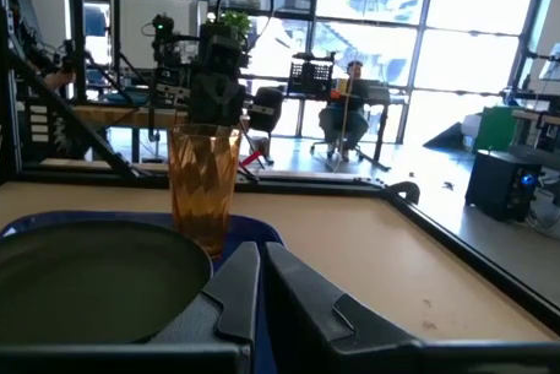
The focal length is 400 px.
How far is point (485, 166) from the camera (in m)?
3.62
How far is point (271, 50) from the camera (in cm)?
470.8
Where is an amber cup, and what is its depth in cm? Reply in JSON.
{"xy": [204, 145], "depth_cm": 44.5}
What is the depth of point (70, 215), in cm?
56.5
